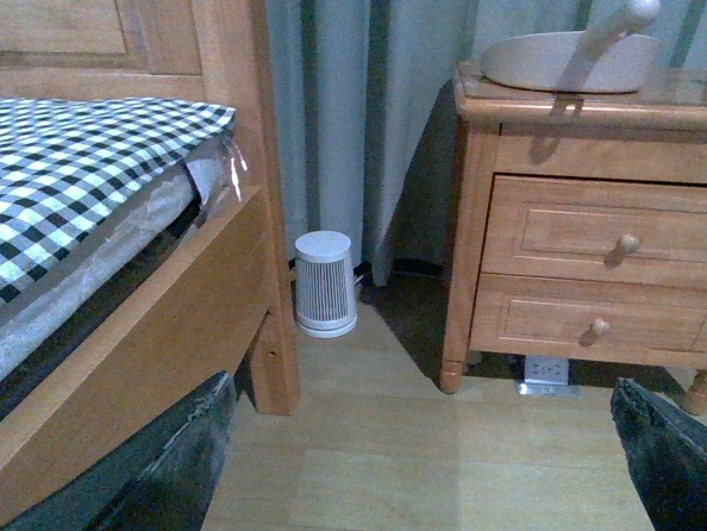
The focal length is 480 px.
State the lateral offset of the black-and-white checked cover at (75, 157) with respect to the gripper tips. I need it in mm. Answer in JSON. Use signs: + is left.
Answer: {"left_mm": 221}
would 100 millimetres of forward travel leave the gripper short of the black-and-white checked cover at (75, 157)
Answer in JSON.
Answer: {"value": true}
